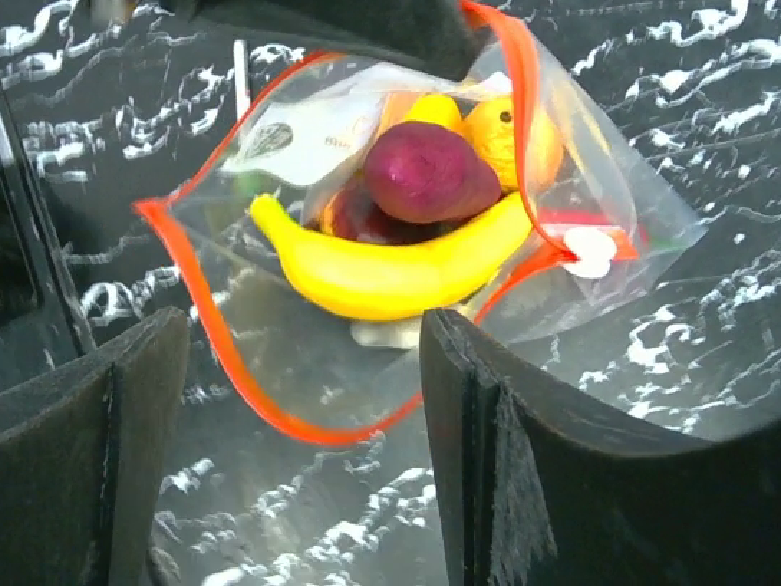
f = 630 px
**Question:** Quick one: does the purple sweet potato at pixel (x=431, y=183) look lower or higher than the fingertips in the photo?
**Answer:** higher

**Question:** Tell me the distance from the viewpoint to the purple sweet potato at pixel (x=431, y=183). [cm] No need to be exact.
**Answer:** 30

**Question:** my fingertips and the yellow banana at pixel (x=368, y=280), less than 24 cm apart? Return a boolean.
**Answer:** true

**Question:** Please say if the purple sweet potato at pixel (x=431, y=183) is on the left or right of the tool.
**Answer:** right

